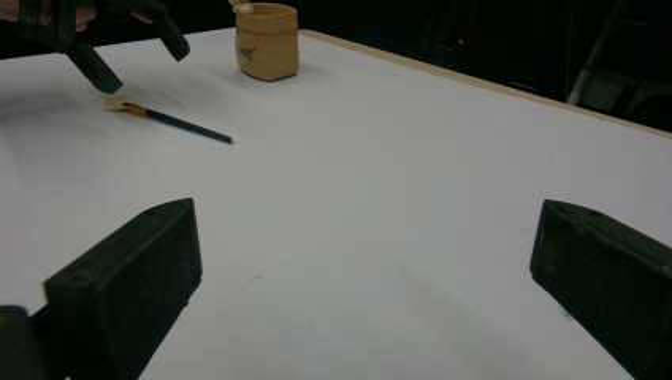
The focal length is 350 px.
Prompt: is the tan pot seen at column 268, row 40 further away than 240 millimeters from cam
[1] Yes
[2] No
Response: 1

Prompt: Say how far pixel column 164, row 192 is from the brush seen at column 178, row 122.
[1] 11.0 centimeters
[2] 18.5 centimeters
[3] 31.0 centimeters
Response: 1

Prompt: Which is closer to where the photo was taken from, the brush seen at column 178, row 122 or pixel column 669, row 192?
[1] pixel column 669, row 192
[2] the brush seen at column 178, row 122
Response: 1

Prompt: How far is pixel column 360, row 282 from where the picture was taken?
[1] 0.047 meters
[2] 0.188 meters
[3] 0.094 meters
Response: 2

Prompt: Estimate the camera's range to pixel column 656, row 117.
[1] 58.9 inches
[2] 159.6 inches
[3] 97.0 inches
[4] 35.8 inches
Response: 4

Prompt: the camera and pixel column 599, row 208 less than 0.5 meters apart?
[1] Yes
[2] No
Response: 1

